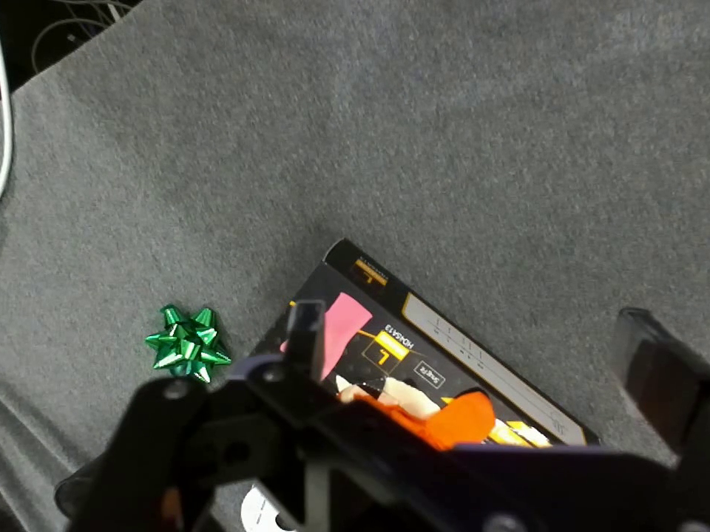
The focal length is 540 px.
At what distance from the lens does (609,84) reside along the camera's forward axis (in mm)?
328

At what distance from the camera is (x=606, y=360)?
14.90 inches

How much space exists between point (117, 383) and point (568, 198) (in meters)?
0.403

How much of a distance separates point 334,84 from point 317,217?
0.093m

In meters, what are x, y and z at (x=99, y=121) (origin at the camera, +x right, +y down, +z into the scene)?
(-0.191, -0.109, 0.415)

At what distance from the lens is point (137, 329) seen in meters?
0.464

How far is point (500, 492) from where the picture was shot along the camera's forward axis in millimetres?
75

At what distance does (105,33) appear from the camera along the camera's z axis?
39.5 cm

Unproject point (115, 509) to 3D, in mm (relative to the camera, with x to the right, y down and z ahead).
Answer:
(-35, 35, 79)

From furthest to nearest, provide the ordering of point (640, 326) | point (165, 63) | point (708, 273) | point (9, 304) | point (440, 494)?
point (9, 304), point (165, 63), point (708, 273), point (640, 326), point (440, 494)

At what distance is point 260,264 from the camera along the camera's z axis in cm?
41.9

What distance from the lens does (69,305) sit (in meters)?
0.473

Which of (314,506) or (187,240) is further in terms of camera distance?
(187,240)

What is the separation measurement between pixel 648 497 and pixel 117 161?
424mm

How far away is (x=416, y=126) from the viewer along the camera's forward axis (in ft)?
1.185

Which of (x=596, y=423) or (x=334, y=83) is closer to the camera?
(x=334, y=83)

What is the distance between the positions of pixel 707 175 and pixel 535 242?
110 mm

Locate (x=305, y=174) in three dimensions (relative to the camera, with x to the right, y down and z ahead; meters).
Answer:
(-0.035, -0.066, 0.389)

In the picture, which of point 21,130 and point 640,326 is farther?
point 21,130

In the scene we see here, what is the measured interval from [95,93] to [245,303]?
0.191 m

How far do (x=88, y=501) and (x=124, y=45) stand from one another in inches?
15.21

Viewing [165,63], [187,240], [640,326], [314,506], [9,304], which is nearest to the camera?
[314,506]

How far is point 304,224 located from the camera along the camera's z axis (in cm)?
40.1
